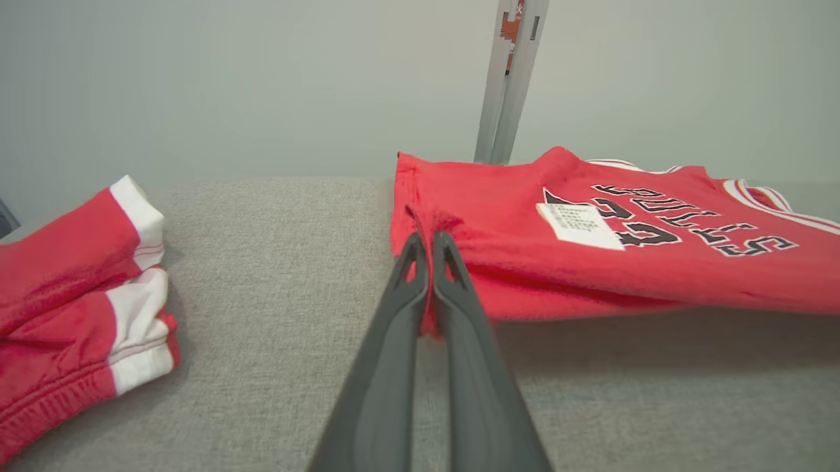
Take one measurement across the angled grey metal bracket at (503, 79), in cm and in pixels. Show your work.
Actual span ≈ 7.7 cm
Edge pixels: (487, 76), (528, 84)
Span in pixels = √((528 - 487)² + (84 - 76)²) = 42 px
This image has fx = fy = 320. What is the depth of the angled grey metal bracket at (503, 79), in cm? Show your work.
Depth = focal length · actual span / span in pixels = 320 · 7.7 / 42 = 58.7 cm
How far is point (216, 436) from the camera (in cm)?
13.1
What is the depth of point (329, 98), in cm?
55.2
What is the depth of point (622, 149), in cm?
66.4
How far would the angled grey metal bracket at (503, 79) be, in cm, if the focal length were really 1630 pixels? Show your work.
Depth = focal length · actual span / span in pixels = 1630 · 7.7 / 42 = 298.8 cm
